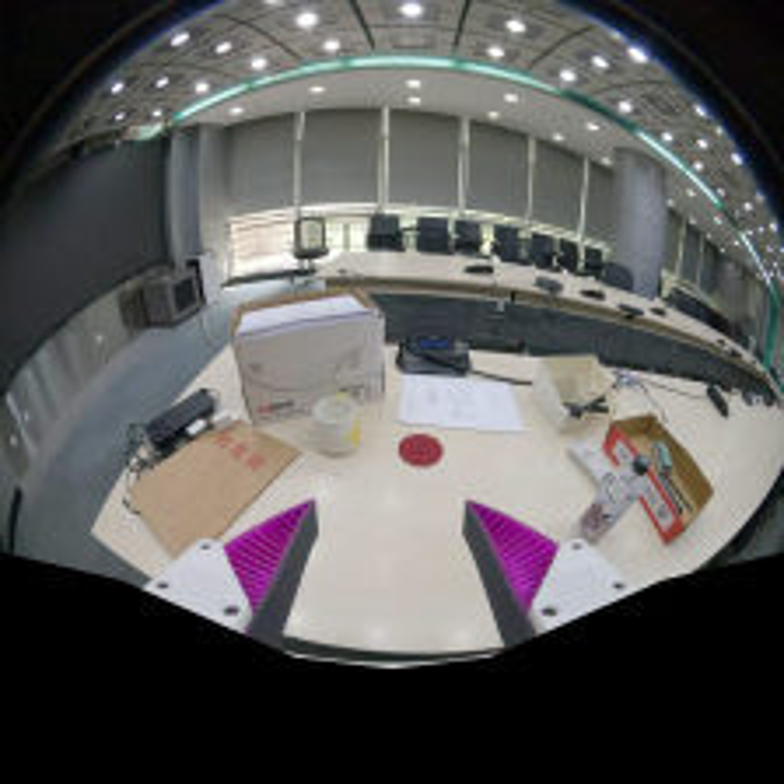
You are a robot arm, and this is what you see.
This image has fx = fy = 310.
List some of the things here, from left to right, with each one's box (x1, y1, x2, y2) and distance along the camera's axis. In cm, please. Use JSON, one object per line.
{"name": "black power adapter", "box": [144, 388, 217, 452], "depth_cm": 56.2}
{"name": "white cardboard box", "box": [231, 290, 385, 424], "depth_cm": 60.1}
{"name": "white paper sheet", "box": [234, 294, 371, 340], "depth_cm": 65.8}
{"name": "black office chair", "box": [294, 217, 329, 273], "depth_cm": 416.6}
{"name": "white mug", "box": [315, 396, 360, 455], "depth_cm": 55.1}
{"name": "black office chair", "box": [368, 214, 406, 252], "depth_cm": 423.7}
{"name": "red round coaster", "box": [399, 434, 444, 466], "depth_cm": 61.4}
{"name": "white paper sheet", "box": [399, 374, 525, 434], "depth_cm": 75.1}
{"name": "black office chair", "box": [416, 217, 452, 256], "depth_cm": 417.2}
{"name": "black office chair", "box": [452, 220, 483, 259], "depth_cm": 451.1}
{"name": "black office chair", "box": [490, 224, 528, 266], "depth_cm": 438.7}
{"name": "black office chair", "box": [528, 231, 560, 270], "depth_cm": 451.1}
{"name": "small white open box", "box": [532, 354, 616, 434], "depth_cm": 70.6}
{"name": "black office chair", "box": [560, 238, 581, 276], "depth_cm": 480.2}
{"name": "black office chair", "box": [584, 248, 606, 280], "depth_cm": 482.7}
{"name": "black office chair", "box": [602, 262, 634, 294], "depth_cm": 280.0}

